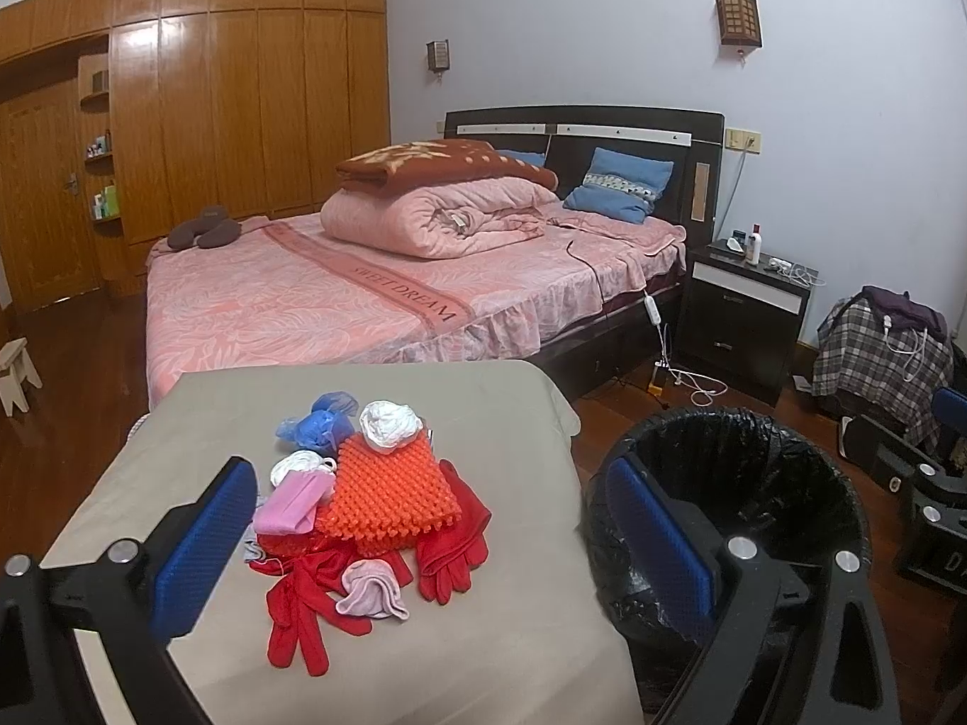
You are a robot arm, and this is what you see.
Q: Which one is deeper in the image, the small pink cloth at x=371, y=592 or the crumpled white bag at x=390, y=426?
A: The crumpled white bag is further away.
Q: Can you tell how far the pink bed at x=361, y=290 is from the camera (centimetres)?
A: 111.4 cm.
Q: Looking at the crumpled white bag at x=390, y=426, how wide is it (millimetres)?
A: 50 mm wide.
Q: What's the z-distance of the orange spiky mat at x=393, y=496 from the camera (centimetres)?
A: Depth: 33.2 cm.
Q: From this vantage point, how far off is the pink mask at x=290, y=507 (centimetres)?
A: 30.3 cm.
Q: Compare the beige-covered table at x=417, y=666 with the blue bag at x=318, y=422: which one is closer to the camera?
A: That would be the beige-covered table.
